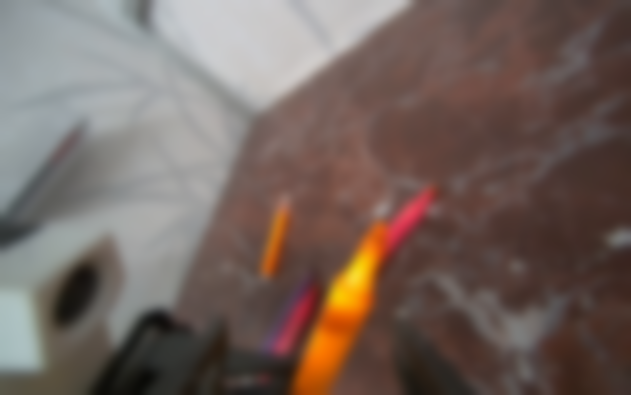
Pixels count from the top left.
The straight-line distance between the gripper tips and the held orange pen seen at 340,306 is 23 millimeters.
